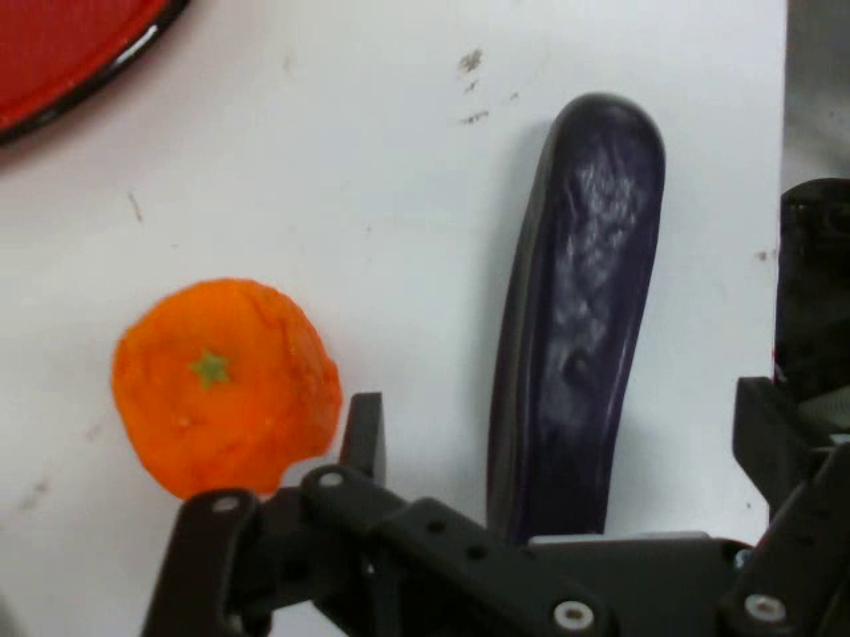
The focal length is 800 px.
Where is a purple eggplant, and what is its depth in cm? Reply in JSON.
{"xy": [575, 331], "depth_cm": 22.8}
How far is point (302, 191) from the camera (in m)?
0.263
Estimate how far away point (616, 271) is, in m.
0.232
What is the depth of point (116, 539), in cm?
24.2
